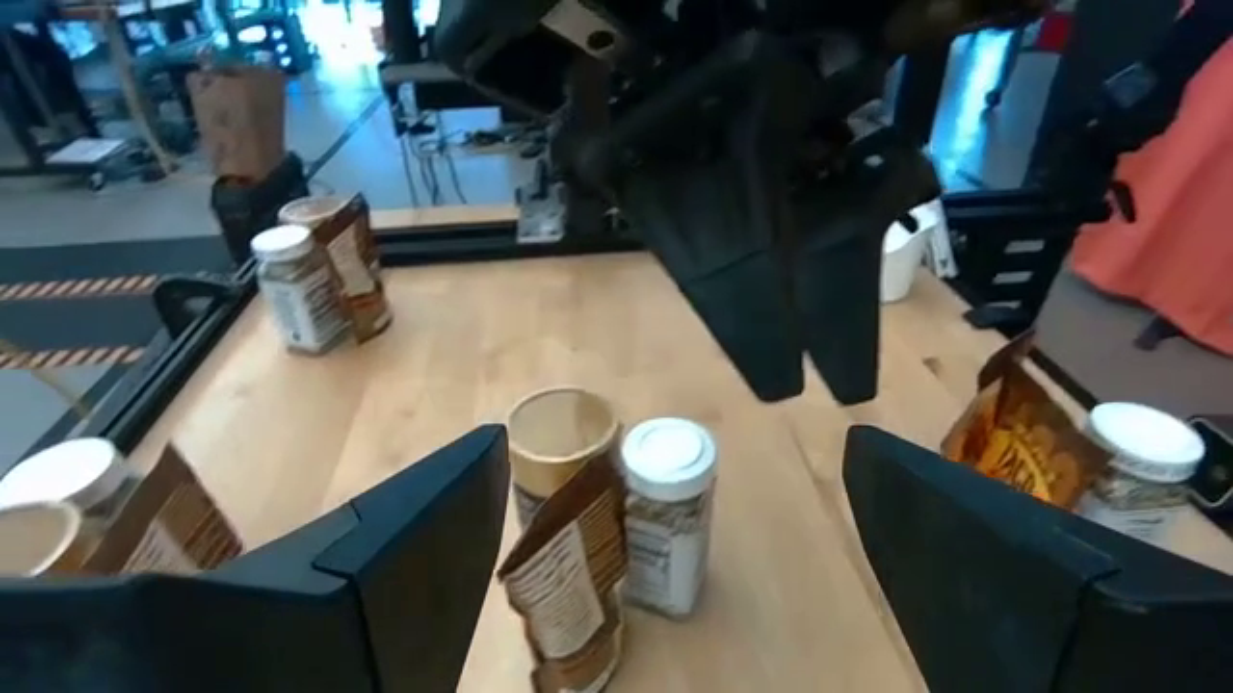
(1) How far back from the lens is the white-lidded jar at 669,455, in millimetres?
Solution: 291 mm.
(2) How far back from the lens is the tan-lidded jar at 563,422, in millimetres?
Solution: 317 mm.
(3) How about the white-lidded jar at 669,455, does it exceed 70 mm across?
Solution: No.
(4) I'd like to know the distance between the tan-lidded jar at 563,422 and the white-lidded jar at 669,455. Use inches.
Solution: 2.3 in.
